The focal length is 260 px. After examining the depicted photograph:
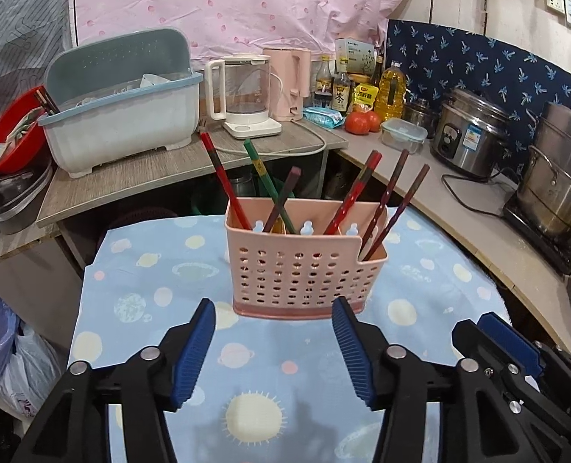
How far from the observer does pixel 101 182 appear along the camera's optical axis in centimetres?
46.4

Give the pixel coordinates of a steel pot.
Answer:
[564,188]

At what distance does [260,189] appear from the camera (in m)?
0.834

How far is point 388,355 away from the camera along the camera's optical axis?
0.242 feet

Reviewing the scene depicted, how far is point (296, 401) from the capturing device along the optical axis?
0.251 meters

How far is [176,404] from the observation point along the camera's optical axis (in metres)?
0.060

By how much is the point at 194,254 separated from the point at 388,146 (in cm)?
69.4

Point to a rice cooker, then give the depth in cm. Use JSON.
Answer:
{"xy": [469, 133], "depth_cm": 60.1}

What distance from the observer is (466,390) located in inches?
2.08

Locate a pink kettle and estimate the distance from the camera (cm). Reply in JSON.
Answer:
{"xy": [289, 78], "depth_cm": 68.7}

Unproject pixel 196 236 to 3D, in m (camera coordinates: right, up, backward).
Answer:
(-0.159, -0.009, -0.448)

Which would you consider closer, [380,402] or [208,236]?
[380,402]

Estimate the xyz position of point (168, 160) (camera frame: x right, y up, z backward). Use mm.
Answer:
(-269, 167, -546)

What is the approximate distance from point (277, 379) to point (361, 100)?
998mm

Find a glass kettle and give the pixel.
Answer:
[244,95]

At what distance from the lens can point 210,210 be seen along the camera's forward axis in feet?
2.674

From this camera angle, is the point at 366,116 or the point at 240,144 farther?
the point at 366,116

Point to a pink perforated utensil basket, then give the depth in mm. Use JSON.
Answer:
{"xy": [297, 272], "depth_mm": 288}

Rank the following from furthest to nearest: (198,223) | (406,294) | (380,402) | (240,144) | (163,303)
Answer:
(240,144) → (198,223) → (406,294) → (163,303) → (380,402)

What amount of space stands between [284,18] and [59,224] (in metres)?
0.956

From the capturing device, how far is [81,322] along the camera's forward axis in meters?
0.279

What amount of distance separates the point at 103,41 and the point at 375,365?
76.0cm

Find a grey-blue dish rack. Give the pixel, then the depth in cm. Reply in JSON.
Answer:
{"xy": [119, 116], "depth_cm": 43.6}
